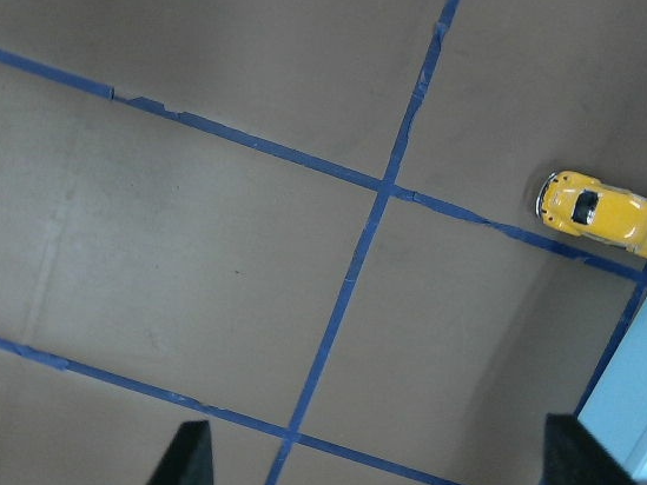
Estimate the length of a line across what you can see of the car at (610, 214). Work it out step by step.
Real size ≈ 4.2 cm
Edge pixels: (602, 242), (618, 189)
Size in pixels = √((618 - 602)² + (242 - 189)²) = 55 px
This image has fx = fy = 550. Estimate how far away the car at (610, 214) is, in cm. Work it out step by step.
Distance from the camera = focal length · real size / size in pixels = 550 · 4.2 / 55 = 42.0 cm
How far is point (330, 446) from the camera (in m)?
0.499
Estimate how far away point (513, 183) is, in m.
0.452
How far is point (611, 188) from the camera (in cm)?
42.5
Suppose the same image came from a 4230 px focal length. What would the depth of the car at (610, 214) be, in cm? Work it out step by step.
Distance from the camera = focal length · real size / size in pixels = 4230 · 4.2 / 55 = 323.0 cm
